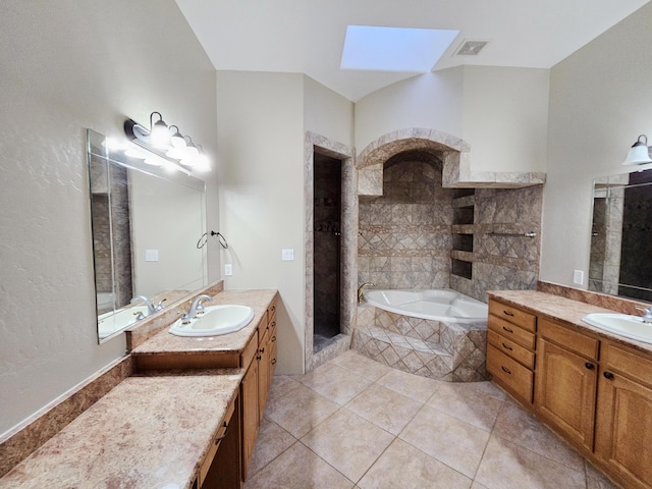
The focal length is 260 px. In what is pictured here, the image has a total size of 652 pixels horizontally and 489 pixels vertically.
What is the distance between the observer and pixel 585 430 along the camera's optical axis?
155cm

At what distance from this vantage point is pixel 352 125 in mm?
2941

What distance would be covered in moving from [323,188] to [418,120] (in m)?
1.72

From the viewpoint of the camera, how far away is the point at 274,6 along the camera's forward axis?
169 cm

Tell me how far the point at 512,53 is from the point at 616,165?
1214mm

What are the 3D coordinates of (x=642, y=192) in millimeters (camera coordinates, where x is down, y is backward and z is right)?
(-358, -1744, 2160)

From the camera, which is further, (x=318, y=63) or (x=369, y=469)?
(x=318, y=63)

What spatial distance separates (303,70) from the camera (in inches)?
93.1

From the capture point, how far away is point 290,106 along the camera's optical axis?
2400 mm

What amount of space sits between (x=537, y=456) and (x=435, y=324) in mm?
1178

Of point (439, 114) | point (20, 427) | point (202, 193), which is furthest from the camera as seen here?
point (439, 114)

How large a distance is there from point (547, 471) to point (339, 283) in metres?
2.36

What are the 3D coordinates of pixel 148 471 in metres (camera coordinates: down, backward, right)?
(0.59, -0.66, -0.46)

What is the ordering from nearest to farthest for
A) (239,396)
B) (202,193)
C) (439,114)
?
(239,396) < (202,193) < (439,114)

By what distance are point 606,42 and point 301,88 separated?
238cm

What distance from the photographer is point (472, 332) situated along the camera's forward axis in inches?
95.5

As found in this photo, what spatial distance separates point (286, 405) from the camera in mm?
2078

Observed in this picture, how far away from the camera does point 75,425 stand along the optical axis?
84 cm

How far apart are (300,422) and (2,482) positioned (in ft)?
5.20

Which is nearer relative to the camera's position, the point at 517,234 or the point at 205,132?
the point at 205,132

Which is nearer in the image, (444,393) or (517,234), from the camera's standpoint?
(444,393)

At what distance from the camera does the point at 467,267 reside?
3.79m

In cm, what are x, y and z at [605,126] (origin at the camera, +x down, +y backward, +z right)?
(-89, -192, 211)
